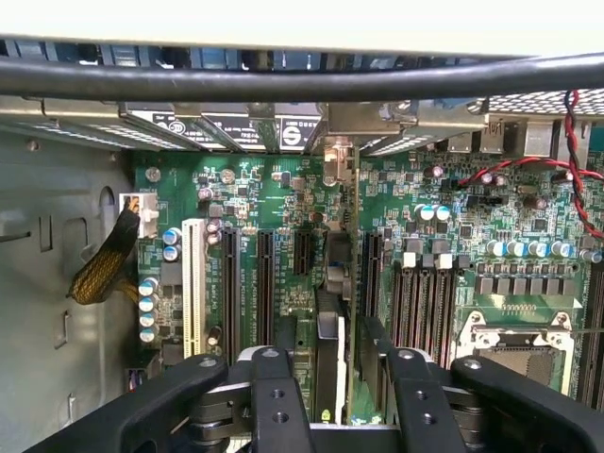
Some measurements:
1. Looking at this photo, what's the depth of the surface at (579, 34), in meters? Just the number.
0.062
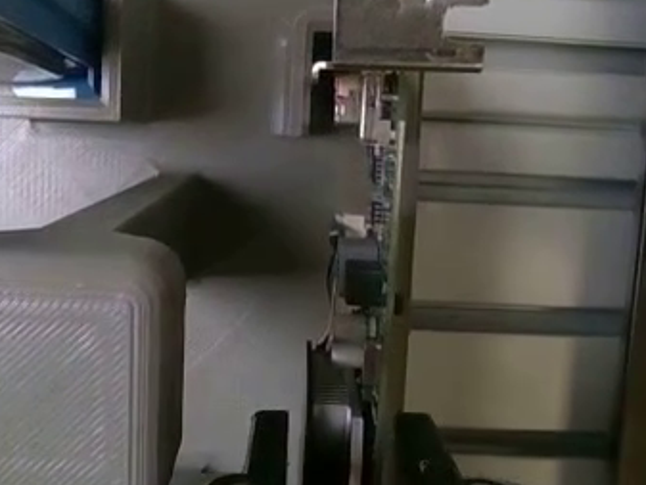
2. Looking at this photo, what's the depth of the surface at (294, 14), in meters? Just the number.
0.212
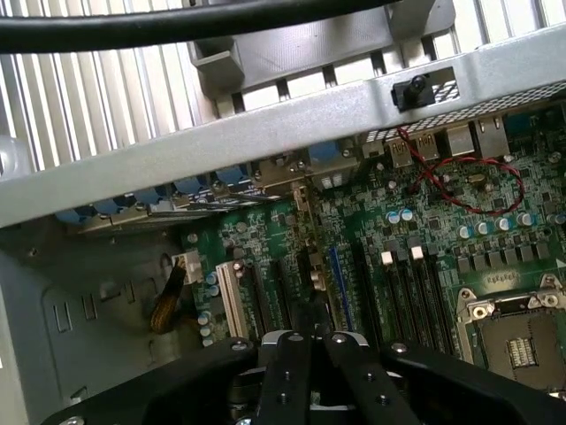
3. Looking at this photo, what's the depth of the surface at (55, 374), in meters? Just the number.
0.155
